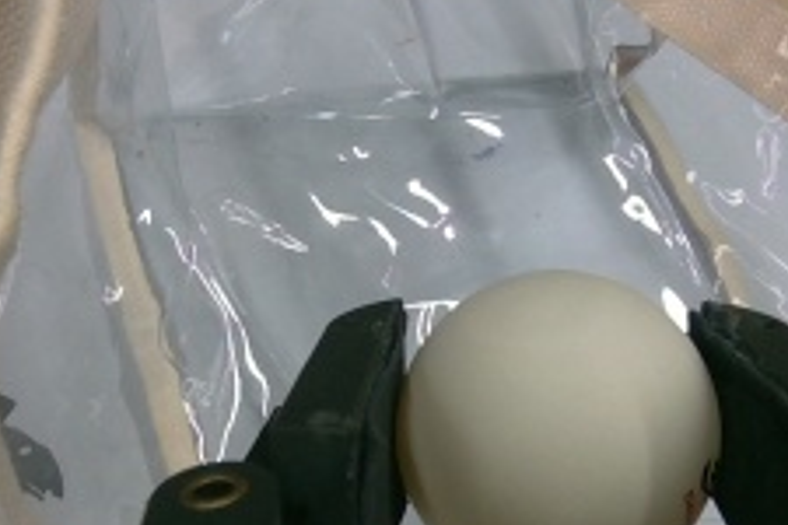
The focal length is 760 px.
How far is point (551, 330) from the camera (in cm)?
8.8
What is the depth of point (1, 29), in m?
0.122
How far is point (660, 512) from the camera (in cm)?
8.3
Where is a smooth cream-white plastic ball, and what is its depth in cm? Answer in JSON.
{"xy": [558, 400], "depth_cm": 8.2}
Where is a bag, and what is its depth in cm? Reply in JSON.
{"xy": [264, 138], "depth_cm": 30.8}
